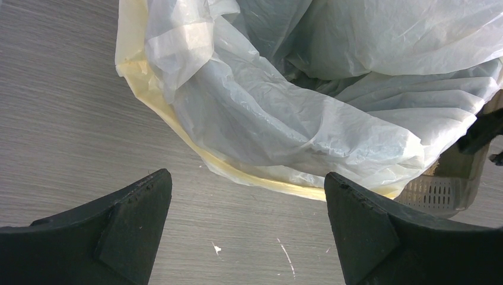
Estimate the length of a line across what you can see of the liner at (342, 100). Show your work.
Real span: about 23.4 cm
Endpoints: (140, 100), (490, 100)
Span in the image = 490 - 140 = 350 px
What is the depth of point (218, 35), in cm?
16.9
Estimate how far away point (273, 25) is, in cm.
30.4
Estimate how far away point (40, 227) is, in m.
0.06
